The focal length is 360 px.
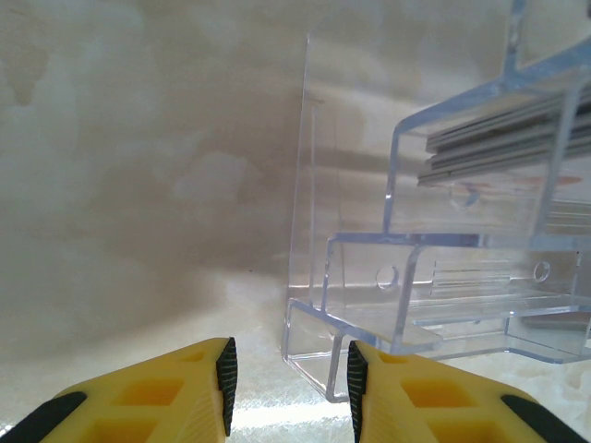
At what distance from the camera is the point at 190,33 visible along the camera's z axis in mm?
94

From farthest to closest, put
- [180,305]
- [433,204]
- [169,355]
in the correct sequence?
[433,204] > [180,305] > [169,355]

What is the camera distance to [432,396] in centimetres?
7.1

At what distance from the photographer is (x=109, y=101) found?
90 mm

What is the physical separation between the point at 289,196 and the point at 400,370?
5.8 centimetres

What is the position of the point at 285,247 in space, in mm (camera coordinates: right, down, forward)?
(-1, 7, 113)

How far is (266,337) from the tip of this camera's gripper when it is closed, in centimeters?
2.3

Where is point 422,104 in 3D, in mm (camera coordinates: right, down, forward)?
(45, -41, 122)

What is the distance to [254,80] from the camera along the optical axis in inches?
3.99

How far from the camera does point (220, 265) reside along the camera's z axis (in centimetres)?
10.6

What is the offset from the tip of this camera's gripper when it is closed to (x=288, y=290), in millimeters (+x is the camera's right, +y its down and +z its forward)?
(-1, -14, 21)

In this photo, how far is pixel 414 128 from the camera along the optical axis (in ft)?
0.40

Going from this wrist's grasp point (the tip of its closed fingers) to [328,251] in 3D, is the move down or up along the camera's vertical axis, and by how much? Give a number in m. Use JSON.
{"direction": "up", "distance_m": 0.026}

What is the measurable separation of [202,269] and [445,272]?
0.290 feet

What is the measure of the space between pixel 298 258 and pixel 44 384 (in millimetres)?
77

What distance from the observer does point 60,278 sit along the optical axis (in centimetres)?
9.2

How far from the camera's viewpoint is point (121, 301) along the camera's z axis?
0.321 ft

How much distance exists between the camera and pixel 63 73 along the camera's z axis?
8.5 centimetres

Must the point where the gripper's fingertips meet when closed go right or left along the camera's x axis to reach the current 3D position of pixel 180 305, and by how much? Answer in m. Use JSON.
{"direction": "left", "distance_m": 0.032}

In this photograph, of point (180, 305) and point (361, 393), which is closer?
point (361, 393)

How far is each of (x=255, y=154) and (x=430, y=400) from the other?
0.245 feet

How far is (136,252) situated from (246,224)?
0.03 metres

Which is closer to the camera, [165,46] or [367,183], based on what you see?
[165,46]

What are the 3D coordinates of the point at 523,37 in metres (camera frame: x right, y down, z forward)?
(0.087, -0.070, 0.134)

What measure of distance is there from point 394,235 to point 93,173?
3.66 inches

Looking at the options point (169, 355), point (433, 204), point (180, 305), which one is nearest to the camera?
point (169, 355)

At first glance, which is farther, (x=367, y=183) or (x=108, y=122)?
(x=367, y=183)
